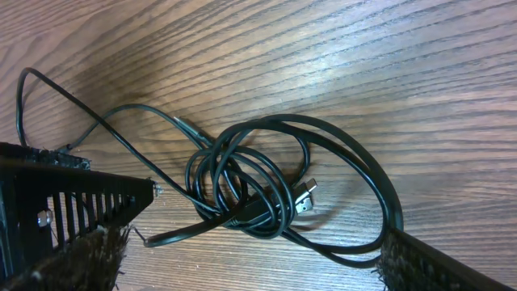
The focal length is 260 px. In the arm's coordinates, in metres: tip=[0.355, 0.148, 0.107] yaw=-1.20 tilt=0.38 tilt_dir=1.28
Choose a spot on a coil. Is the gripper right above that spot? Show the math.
Coil: at (254, 211)
Where the gripper would land: (301, 162)
Error right in the picture ≈ -0.032 m
Error up in the picture ≈ -0.037 m
Picture right, in the arm's axes = (cos(yaw), sin(yaw)) = (cos(-1.20), sin(-1.20)) = (0.362, -0.932)
Picture up, in the arm's axes = (-sin(yaw), cos(yaw)) = (0.932, 0.362)
Move = error right · picture right + error up · picture up = -0.032 · (0.362, -0.932) + (-0.037) · (0.932, 0.362) = (-0.046, 0.016) m
Target = tip + move = (0.355, 0.148) + (-0.046, 0.016) = (0.309, 0.164) m
Length of the move = √((-0.046)² + 0.016²) = 0.049 m
Lined up (within 0.02 m)? 0.049 ≥ 0.02, so no
